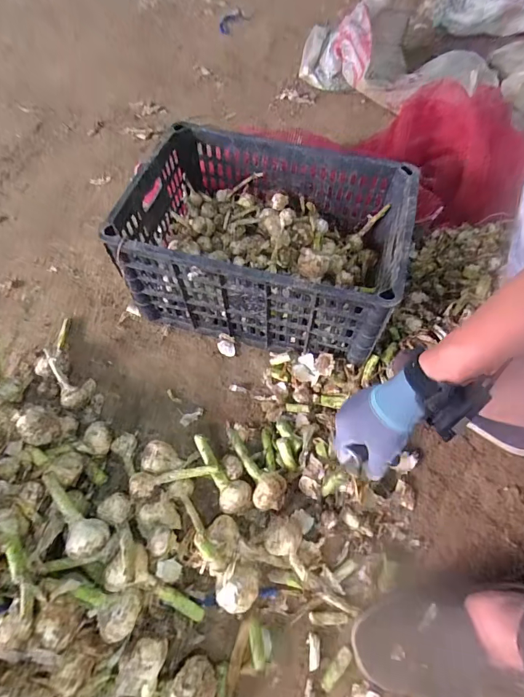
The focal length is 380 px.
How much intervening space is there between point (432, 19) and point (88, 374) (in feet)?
6.304

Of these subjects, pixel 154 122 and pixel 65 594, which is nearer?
pixel 65 594

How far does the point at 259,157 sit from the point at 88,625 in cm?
73.4

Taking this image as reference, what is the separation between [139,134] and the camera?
1061mm

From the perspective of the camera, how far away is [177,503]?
56.4cm

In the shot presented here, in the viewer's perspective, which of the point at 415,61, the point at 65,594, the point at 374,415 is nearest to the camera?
the point at 374,415

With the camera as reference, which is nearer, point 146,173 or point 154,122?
point 146,173

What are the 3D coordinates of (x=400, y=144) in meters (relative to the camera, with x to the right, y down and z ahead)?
(0.379, -0.558, 1.000)

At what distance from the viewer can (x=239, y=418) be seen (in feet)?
2.141

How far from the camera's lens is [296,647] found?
0.495 meters

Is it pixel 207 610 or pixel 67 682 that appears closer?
pixel 67 682

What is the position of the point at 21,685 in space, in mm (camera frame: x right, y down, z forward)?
(-249, 349, 406)

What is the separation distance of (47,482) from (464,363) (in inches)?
21.18

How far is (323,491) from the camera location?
0.564m

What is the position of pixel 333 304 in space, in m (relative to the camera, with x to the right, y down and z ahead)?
(0.103, -0.064, 0.537)

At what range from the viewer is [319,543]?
21.27 inches

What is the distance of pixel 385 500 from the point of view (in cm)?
56.8

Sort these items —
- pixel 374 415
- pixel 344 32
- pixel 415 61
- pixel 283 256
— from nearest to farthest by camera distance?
pixel 374 415 → pixel 283 256 → pixel 344 32 → pixel 415 61

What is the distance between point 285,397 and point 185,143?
494mm

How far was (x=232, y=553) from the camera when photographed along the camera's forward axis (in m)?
0.504

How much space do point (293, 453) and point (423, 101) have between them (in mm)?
932

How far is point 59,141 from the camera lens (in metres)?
1.045

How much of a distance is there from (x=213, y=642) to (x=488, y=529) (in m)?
0.419
